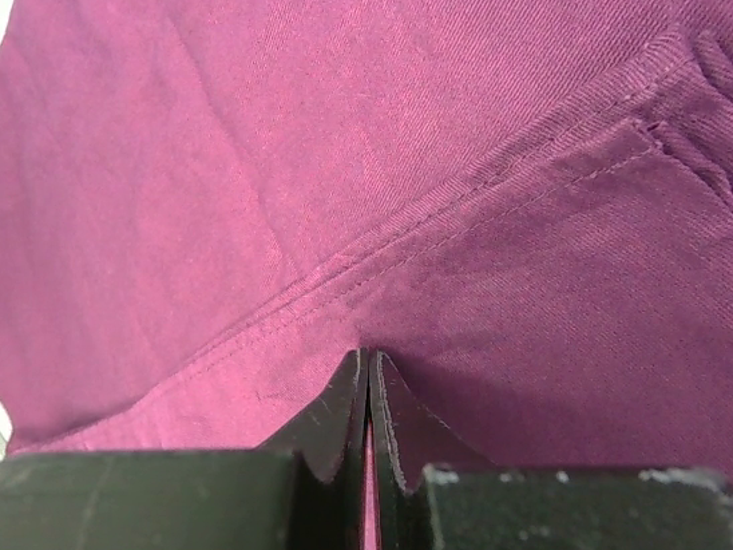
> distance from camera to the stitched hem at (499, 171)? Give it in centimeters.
It's roughly 11.6cm from the lens.
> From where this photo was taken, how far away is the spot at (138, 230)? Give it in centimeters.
Roughly 21.7cm from the viewpoint.
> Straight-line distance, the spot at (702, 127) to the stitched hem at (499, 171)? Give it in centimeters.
It's about 3.9cm.
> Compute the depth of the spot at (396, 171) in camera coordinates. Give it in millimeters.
The depth is 137mm.
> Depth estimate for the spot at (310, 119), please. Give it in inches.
Depth: 5.9in.
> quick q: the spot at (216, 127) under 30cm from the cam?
Yes
